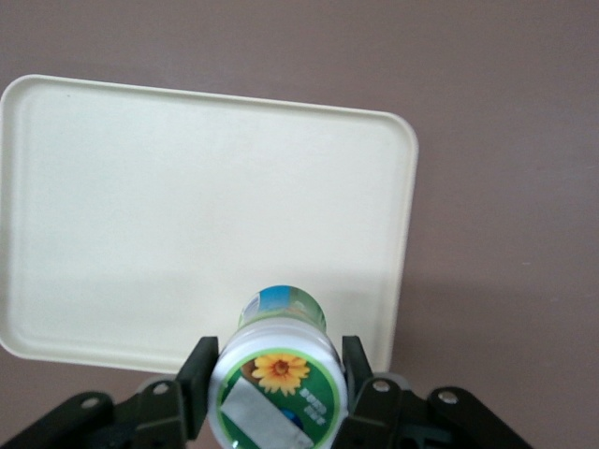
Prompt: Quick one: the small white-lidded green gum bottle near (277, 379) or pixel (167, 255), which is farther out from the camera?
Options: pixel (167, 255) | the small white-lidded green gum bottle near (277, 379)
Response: pixel (167, 255)

